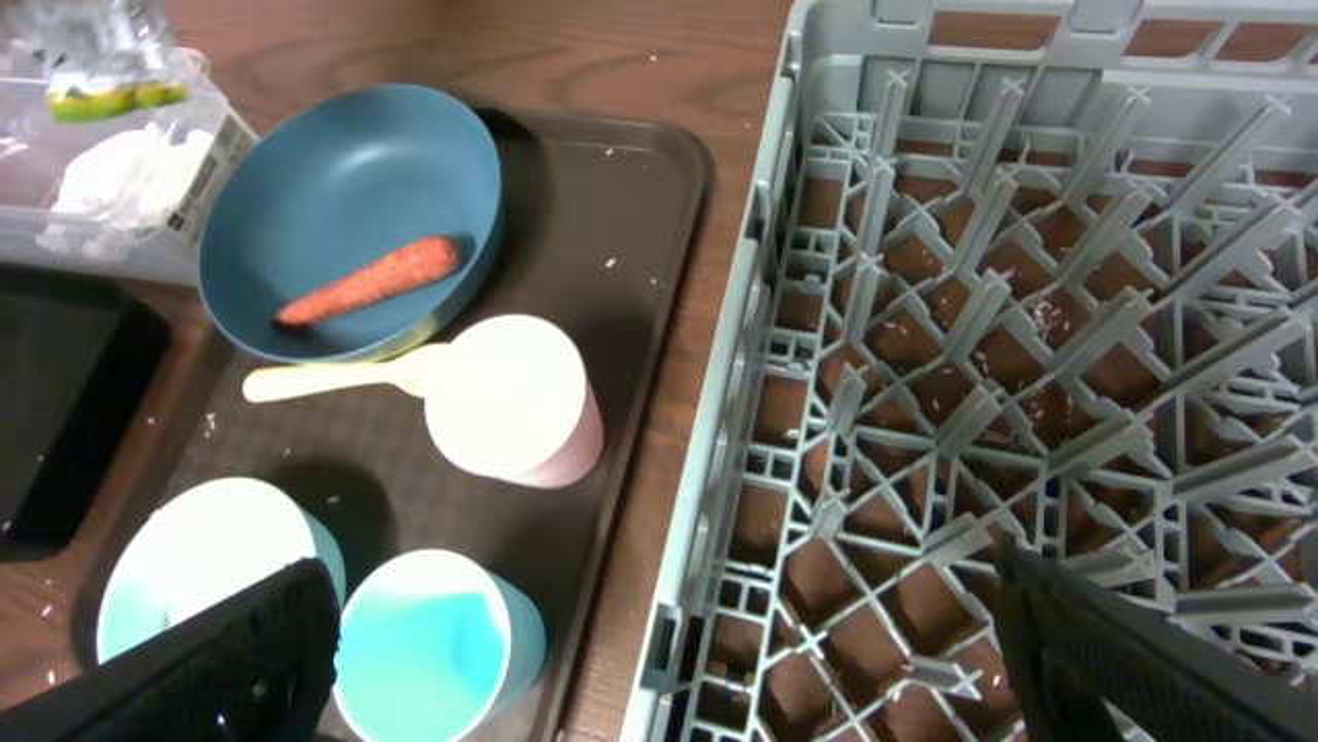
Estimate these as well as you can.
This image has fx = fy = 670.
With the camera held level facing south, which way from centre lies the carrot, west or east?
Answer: east
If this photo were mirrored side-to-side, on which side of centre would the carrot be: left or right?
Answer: right
